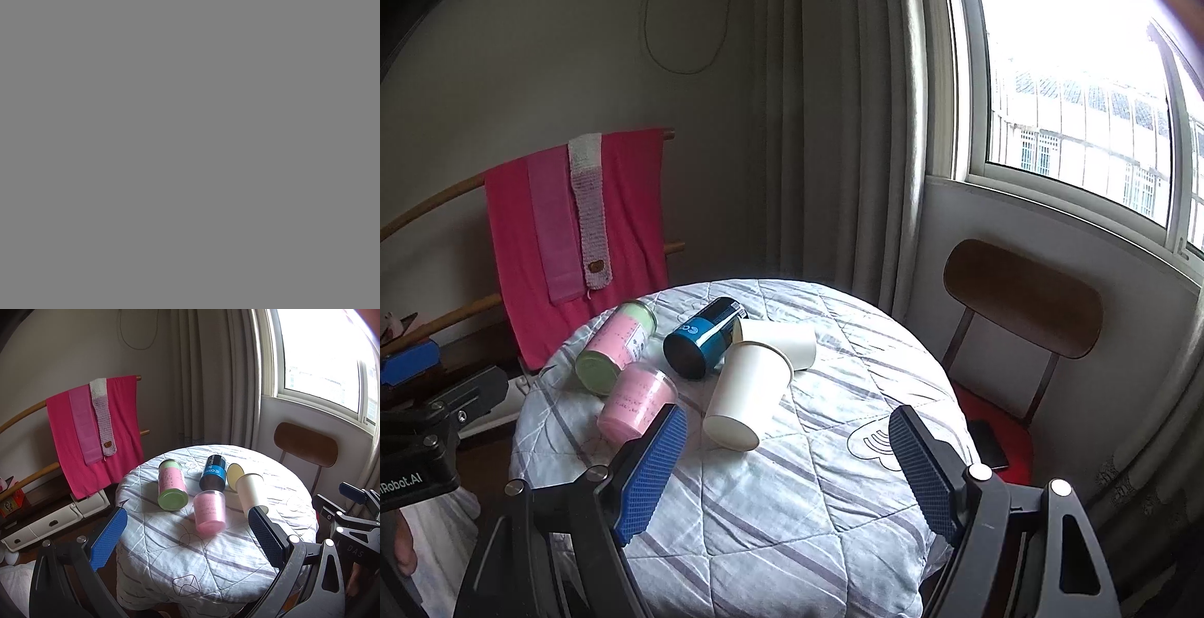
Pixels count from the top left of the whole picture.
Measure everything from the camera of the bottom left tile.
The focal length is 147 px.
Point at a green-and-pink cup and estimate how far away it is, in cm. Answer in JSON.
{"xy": [171, 488], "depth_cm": 29.4}
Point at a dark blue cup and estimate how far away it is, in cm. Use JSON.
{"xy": [212, 473], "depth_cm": 34.1}
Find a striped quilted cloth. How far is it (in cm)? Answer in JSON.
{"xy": [213, 558], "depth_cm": 21.4}
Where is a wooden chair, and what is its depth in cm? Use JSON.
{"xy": [306, 451], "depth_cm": 64.5}
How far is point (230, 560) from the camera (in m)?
0.205
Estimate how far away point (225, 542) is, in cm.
23.9
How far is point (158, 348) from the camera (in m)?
1.149
